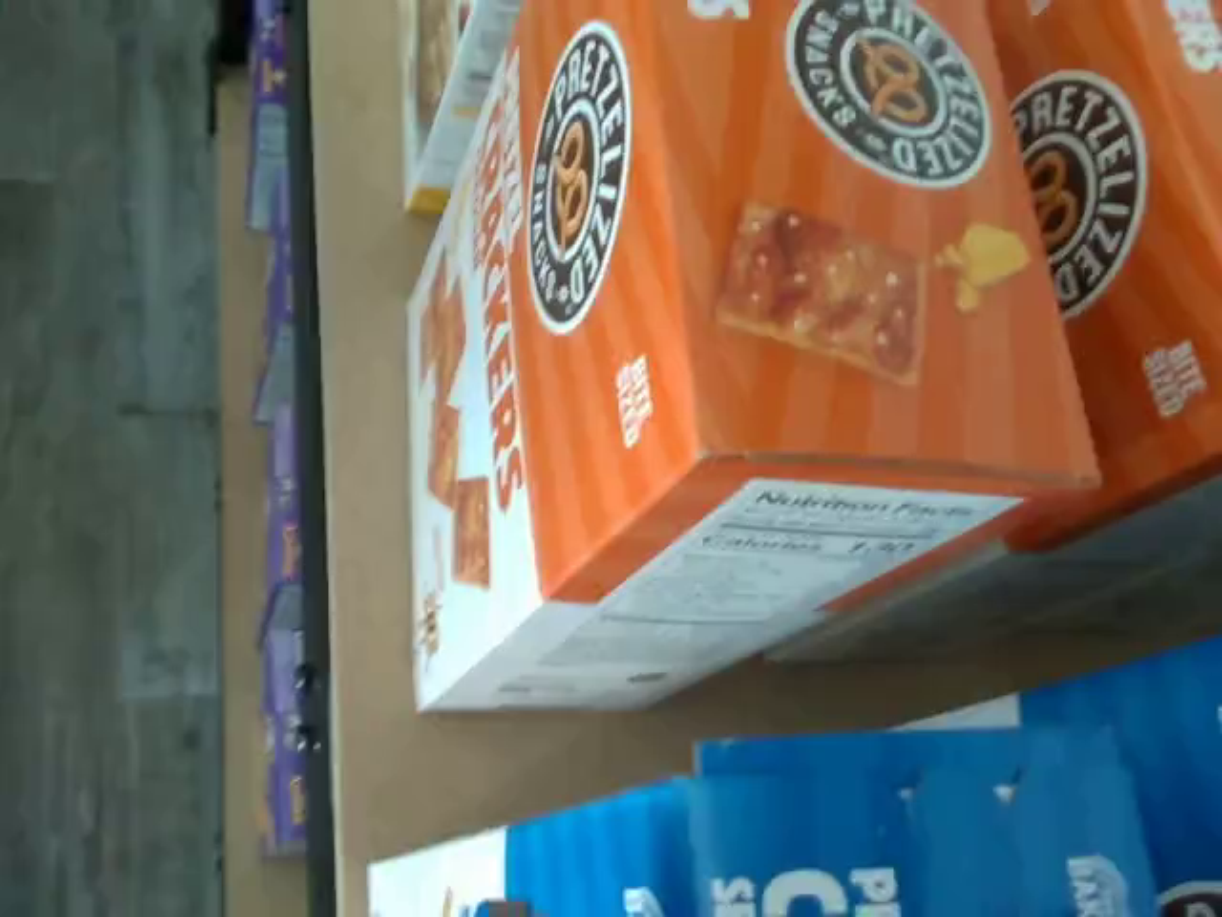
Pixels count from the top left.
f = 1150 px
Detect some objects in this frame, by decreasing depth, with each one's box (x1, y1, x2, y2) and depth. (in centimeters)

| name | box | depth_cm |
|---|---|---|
| purple box | [246, 4, 288, 231] | 101.2 |
| purple box | [252, 185, 294, 426] | 97.7 |
| white and yellow box | [401, 0, 519, 214] | 33.9 |
| orange cracker box | [783, 0, 1222, 657] | 24.8 |
| orange cracker box | [407, 0, 1098, 709] | 17.1 |

